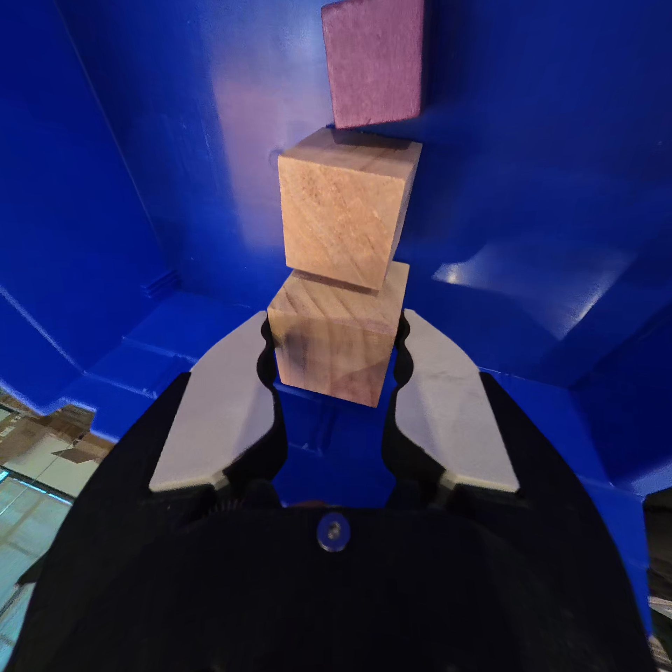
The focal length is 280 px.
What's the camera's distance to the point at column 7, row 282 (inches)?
Close to 5 in.
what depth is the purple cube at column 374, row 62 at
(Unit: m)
0.07 m from the camera.
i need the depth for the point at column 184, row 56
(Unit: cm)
Somewhere near 11 cm.
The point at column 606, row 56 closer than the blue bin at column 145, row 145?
Yes
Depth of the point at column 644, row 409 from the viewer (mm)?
Roughly 120 mm.
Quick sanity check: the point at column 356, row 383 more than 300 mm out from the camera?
No
